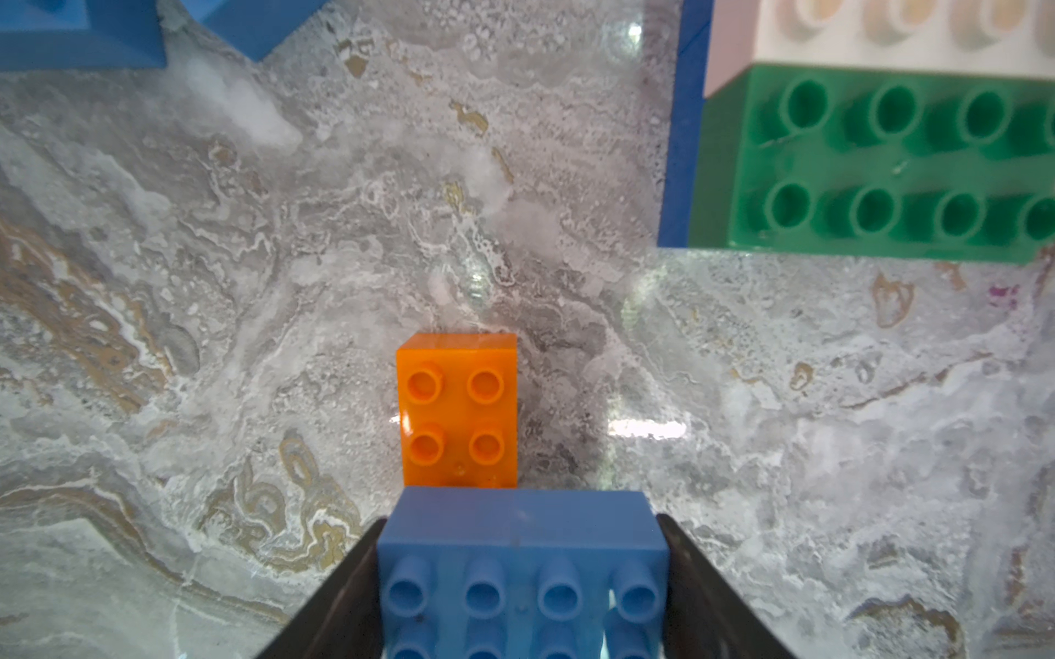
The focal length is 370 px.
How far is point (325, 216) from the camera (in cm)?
10.8
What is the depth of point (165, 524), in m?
0.126
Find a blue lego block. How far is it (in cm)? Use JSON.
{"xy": [518, 573], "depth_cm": 7.8}
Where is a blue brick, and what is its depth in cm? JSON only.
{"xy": [250, 23], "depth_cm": 8.9}
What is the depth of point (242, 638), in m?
0.135
